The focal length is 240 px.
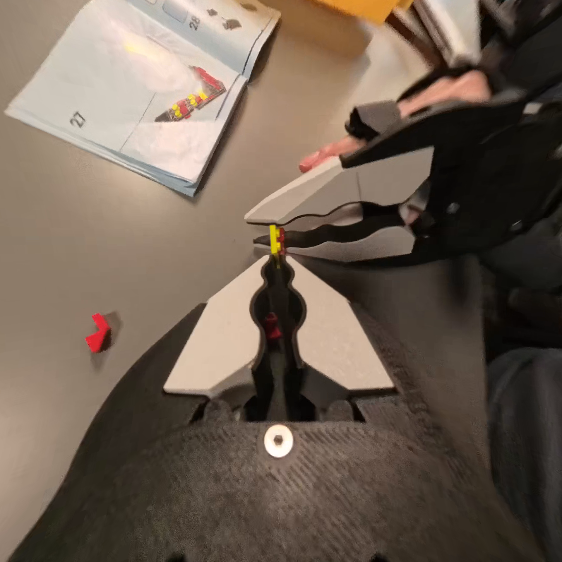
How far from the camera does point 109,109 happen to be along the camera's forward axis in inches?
5.88

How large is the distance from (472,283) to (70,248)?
1.142 ft

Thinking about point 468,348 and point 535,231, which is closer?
point 468,348

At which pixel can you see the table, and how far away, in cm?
(91, 231), 13.0 cm

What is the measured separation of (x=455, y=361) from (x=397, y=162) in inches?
7.53

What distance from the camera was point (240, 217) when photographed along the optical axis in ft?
0.56

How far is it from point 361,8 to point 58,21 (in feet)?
1.20

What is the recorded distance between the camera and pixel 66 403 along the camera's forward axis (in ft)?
0.35

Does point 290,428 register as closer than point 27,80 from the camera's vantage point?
Yes

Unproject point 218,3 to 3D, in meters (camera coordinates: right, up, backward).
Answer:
(-0.055, 0.246, -0.209)

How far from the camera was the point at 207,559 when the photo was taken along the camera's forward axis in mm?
37

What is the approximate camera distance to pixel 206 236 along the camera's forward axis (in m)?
0.15

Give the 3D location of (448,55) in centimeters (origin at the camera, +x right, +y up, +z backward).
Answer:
(28.4, 38.2, -39.9)

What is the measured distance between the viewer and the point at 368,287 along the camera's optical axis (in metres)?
0.20

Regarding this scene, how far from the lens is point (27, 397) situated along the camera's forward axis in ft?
0.33

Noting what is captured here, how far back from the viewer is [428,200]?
14.0 cm

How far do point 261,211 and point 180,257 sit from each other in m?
0.06
